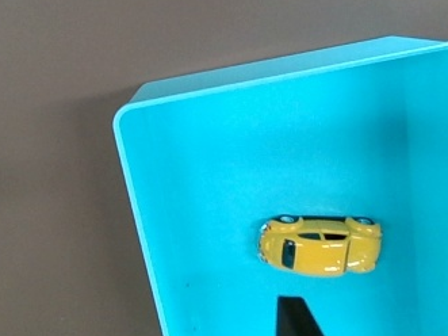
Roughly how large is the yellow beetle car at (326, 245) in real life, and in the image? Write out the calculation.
True size ≈ 10.3 cm
Endpoints: (259, 243), (379, 248)
Size in pixels = √((379 - 259)² + (248 - 243)²) = 120 px
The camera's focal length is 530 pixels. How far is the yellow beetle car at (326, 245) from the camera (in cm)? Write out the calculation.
Depth = focal length · true size / size in pixels = 530 · 10.3 / 120 = 45.5 cm
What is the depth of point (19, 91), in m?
0.441
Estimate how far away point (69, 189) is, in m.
0.465
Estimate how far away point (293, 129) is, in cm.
44.7
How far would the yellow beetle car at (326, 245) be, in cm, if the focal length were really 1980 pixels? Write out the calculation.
Depth = focal length · true size / size in pixels = 1980 · 10.3 / 120 = 169.9 cm
